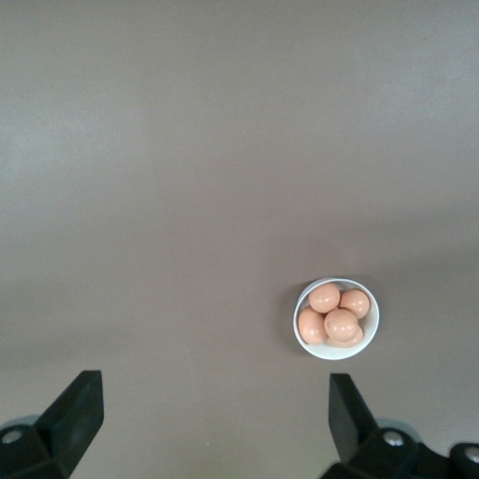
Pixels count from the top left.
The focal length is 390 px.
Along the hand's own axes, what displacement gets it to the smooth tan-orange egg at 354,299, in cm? Move 16.3 cm right, 6.1 cm down and 35.2 cm forward.
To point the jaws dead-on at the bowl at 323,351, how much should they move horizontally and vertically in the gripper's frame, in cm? The alignment correction needed for the bowl at 323,351 in the gripper frame is 12.3 cm right and 13.6 cm down.
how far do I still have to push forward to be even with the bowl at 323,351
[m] Roughly 0.356 m.
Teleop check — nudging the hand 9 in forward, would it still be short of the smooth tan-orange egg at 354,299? Yes
